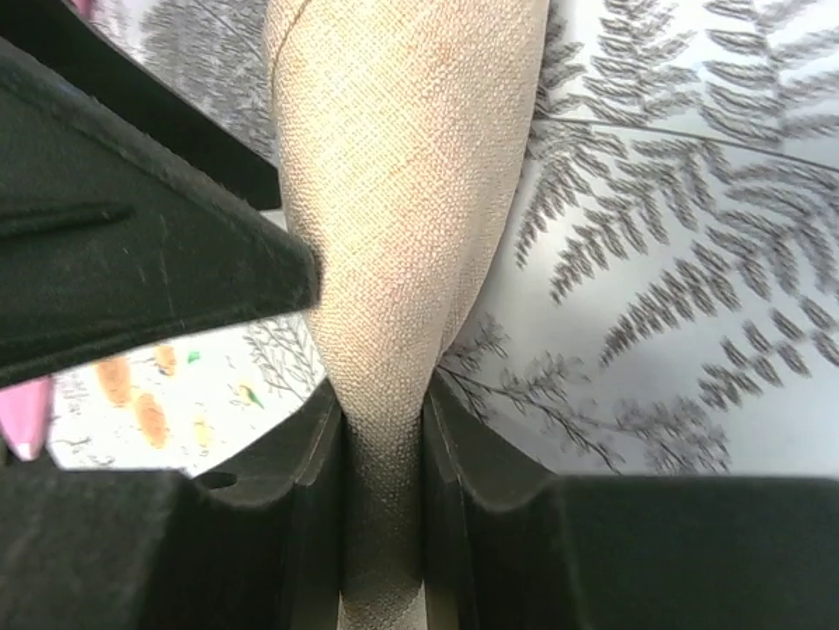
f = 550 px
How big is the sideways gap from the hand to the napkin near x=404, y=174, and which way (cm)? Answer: Right: 0.4 cm.
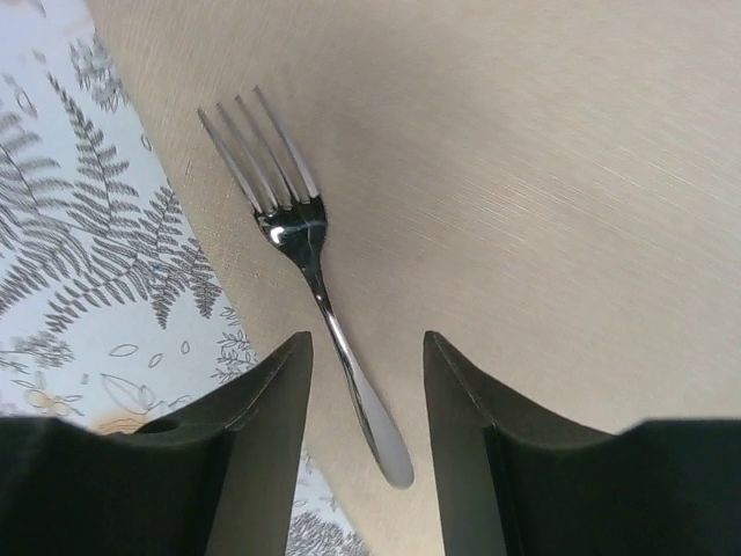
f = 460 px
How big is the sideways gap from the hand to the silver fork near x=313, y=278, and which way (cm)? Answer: Left: 2.1 cm.
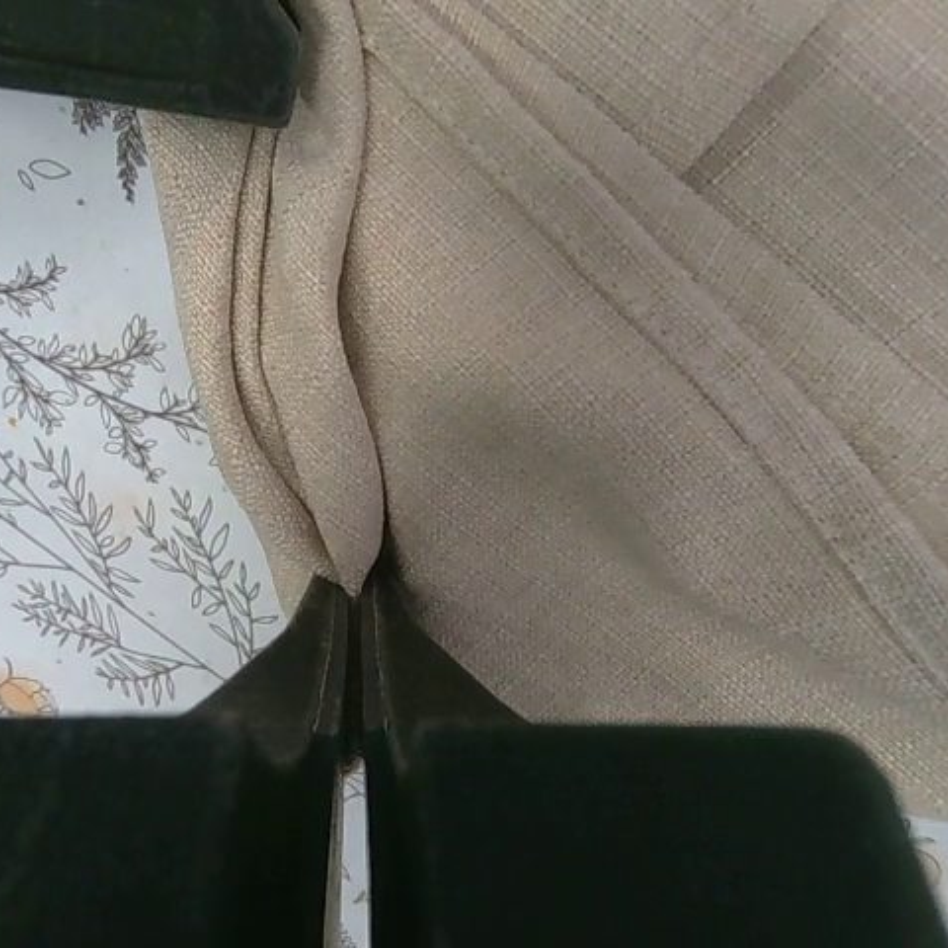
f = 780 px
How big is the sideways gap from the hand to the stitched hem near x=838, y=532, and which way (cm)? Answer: Right: 6.8 cm.
